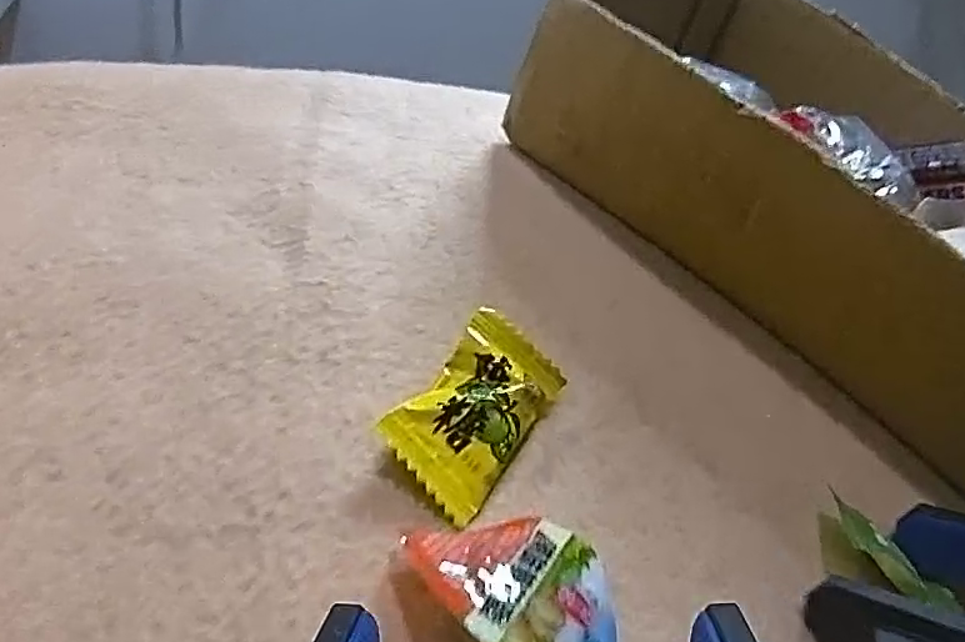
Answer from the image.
Is the colourful packet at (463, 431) too wide to fit between the fingers when they open to 0.4 inches? Answer in JSON. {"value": true}
right or left: where does the colourful packet have to go to get to the cardboard box at (845, 279)? Answer in JSON. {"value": "right"}
On screen, is the colourful packet positioned down or up compared with the cardboard box at (845, 279)? Answer in JSON. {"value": "down"}
